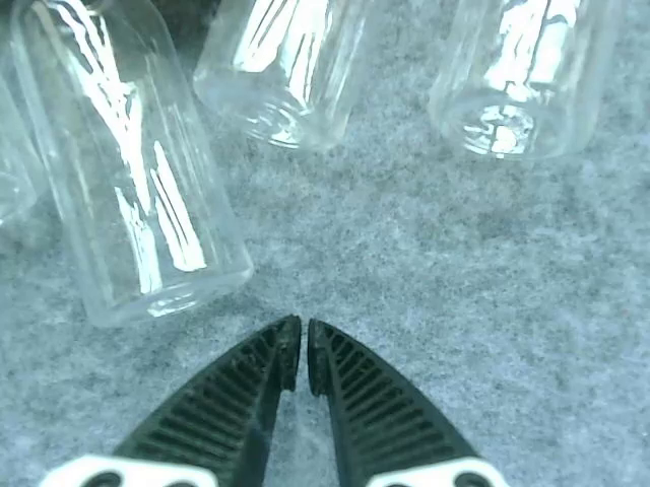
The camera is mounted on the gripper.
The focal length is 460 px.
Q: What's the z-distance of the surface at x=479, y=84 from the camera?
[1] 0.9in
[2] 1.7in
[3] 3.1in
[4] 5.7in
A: 4
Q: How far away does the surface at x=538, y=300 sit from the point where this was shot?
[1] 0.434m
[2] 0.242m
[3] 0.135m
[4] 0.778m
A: 3
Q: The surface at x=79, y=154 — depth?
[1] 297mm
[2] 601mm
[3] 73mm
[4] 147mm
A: 4
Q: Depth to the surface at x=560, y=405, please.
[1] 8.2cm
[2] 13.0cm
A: 2
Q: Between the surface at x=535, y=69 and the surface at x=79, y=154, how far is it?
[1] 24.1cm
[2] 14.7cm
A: 2
